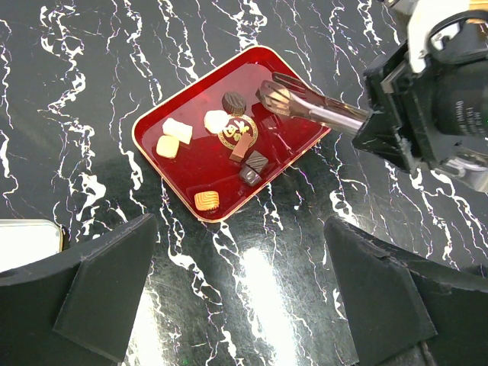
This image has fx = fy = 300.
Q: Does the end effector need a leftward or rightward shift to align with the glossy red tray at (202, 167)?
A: Left
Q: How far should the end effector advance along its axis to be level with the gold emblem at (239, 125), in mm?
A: Roughly 245mm
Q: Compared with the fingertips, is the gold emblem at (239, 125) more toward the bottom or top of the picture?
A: Top
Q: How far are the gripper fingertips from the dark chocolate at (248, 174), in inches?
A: Roughly 8.6in
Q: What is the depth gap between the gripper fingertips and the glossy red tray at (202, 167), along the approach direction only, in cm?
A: Roughly 18.3cm
